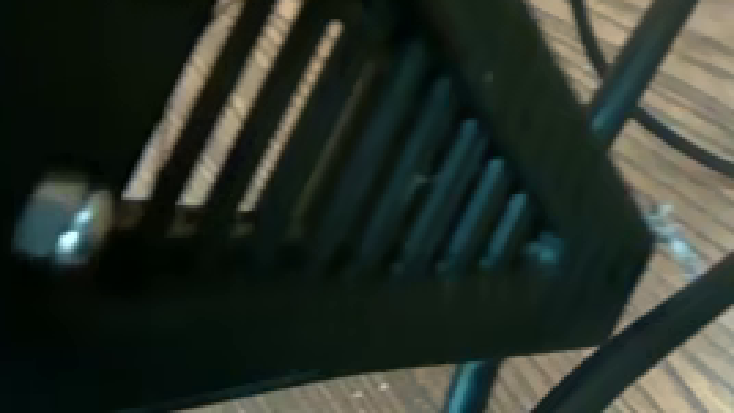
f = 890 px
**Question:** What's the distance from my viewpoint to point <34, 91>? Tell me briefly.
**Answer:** The photo places point <34, 91> at a depth of 0.054 m.

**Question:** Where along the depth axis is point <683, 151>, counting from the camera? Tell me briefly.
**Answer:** Point <683, 151> lies at roughly 0.310 m from the camera.

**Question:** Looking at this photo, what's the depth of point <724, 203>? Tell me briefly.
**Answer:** Point <724, 203> is at a depth of 0.297 m.

